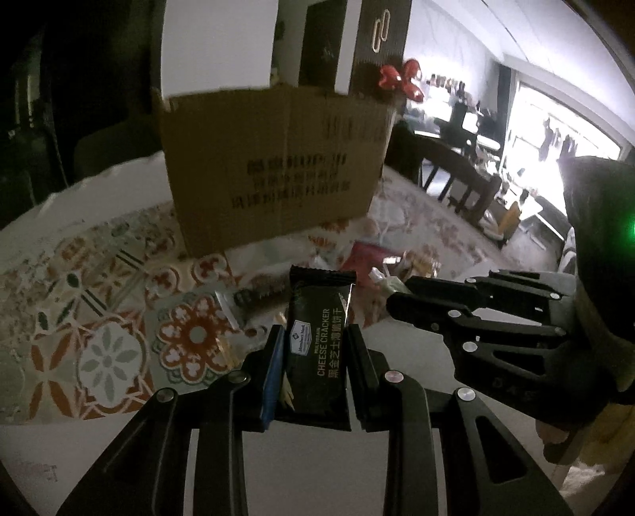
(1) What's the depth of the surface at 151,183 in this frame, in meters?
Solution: Roughly 0.350 meters.
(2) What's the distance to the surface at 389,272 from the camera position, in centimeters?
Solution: Roughly 22.3 centimeters.
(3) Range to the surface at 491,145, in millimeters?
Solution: Roughly 2797 millimeters.
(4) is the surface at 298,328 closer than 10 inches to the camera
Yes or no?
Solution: Yes.
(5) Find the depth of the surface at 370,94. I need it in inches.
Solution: Roughly 81.3 inches.
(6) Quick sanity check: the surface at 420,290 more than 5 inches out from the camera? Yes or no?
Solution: Yes.
